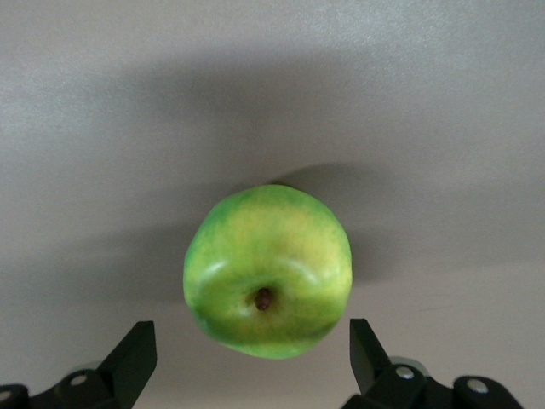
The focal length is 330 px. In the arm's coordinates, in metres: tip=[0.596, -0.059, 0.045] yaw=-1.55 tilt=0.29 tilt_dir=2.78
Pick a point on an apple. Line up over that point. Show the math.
Apple: pixel (268, 271)
Spot straight below the gripper: (252, 325)
Gap right in the picture ≈ 0.010 m
Gap up in the picture ≈ 0.041 m
Picture right, in the arm's axes = (cos(yaw), sin(yaw)) = (cos(-1.55), sin(-1.55)) = (0.021, -1.000)
Picture up, in the arm's axes = (-sin(yaw), cos(yaw)) = (1.000, 0.021)
Move = gap right × picture right + gap up × picture up = 0.010 × (0.021, -1.000) + 0.041 × (1.000, 0.021) = (0.041, -0.009) m
Target = tip + move = (0.596, -0.059) + (0.041, -0.009) = (0.637, -0.068) m
Distance to move = √(0.041² + (-0.009)²) = 0.042 m
Lined up before moving (within 0.02 m)? 0.042 ≥ 0.02, so no
